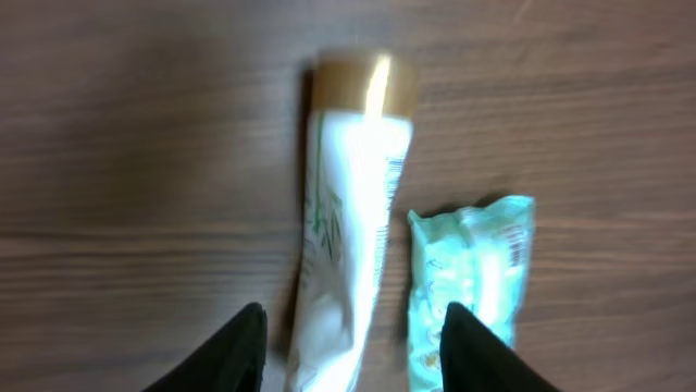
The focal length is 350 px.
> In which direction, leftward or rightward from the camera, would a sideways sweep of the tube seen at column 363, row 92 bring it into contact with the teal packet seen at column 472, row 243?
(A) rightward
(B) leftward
(A) rightward
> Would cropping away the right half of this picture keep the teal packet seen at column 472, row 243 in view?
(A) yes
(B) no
(B) no
